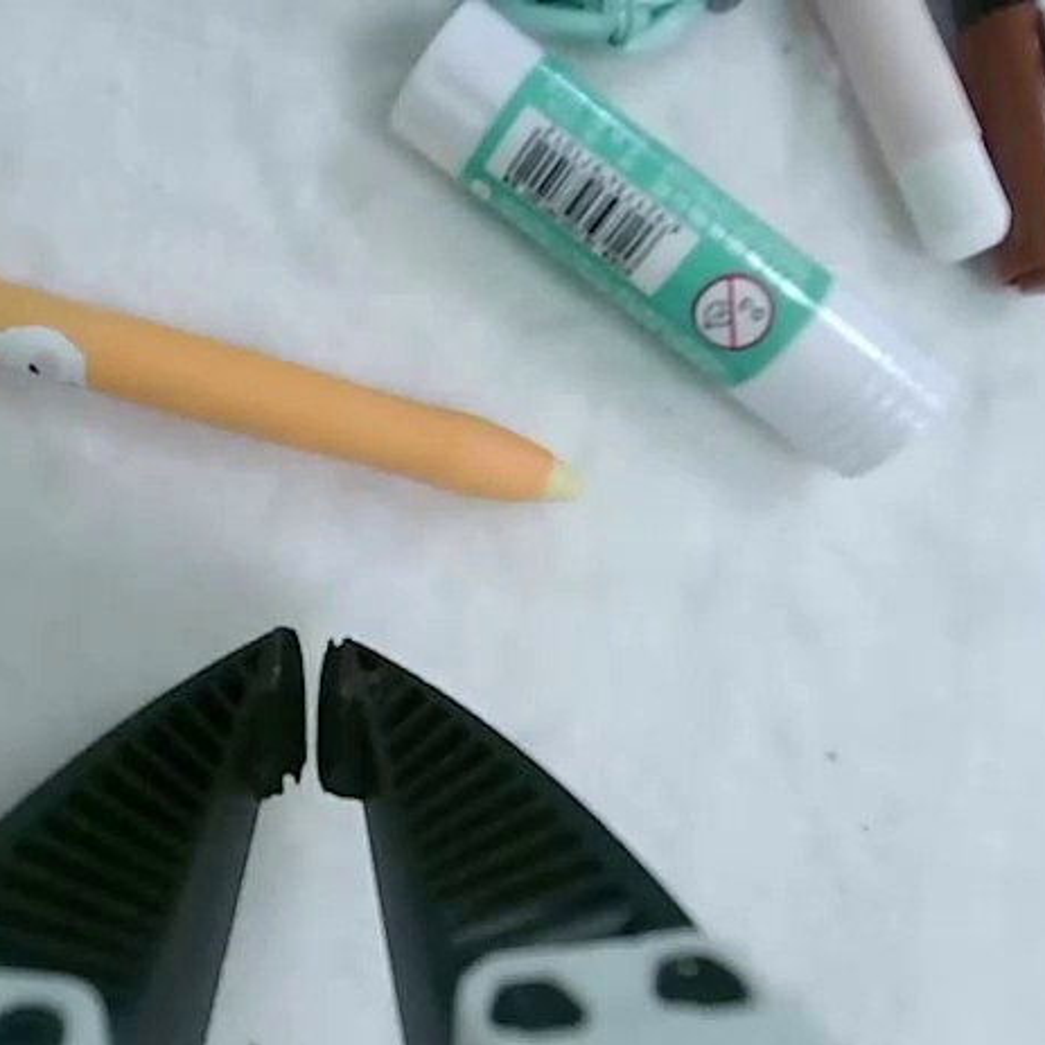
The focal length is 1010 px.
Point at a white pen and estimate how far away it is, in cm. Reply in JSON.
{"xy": [908, 116], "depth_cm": 15.5}
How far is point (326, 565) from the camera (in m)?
0.149
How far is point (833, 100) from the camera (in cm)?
16.6
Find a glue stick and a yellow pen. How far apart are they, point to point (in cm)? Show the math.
Glue stick: at (671, 238), depth ≈ 14.4 cm
Yellow pen: at (86, 348), depth ≈ 13.2 cm
Gap in the image plane ≈ 8.1 cm
Depth gap = 14.4 − 13.2 = 1.2 cm
Distance = √(gap in the image plane² + depth gap²) = √(8.1² + 1.2²) = 8.2 cm
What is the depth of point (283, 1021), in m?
0.147
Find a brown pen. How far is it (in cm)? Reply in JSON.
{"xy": [1014, 159], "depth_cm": 15.5}
